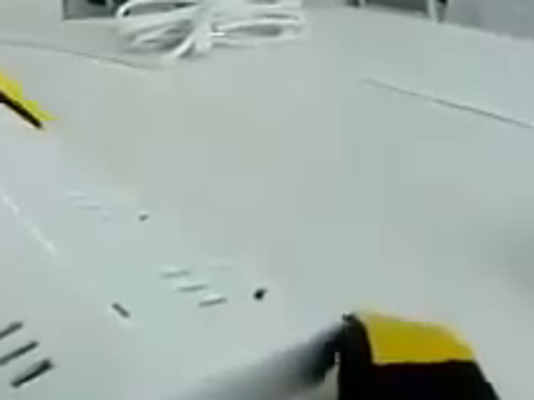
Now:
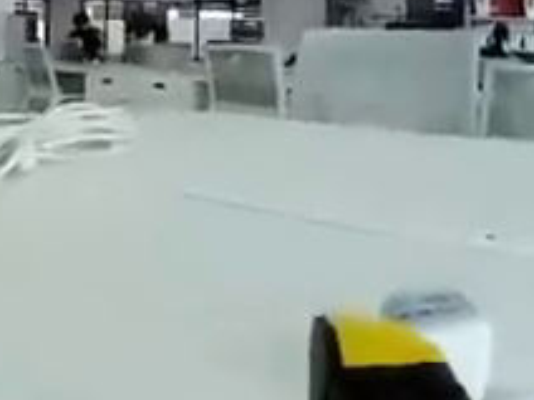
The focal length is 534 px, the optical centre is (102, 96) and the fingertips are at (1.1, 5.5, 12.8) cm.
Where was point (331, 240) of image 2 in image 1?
[518, 138]
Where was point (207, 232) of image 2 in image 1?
[399, 119]
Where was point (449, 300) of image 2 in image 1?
out of view
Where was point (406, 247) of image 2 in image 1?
out of view
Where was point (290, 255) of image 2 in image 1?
[485, 150]
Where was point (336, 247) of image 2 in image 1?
[525, 145]
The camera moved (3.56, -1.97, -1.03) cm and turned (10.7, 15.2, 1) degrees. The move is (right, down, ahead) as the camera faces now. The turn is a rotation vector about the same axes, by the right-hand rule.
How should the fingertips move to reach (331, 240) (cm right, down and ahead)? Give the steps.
Same point in image 1: (518, 138)
Lens distortion: too large to triangulate
Depth ≈ 32.4 cm
Right of the camera ≈ 15.3 cm
Down from the camera ≈ 9.7 cm
Offset = (right, down, depth) − fingertips = (15.3, 9.7, 32.4) − (1.1, 5.5, 12.8) = (14.2, 4.2, 19.6) cm
Between the fingers? no
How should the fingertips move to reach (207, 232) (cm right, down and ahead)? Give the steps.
Same point in image 1: (399, 119)
Lens distortion: too large to triangulate
Depth ≈ 34.8 cm
Right of the camera ≈ 7.1 cm
Down from the camera ≈ 9.3 cm
Offset = (right, down, depth) − fingertips = (7.1, 9.3, 34.8) − (1.1, 5.5, 12.8) = (6.0, 3.8, 22.0) cm
Between the fingers? no
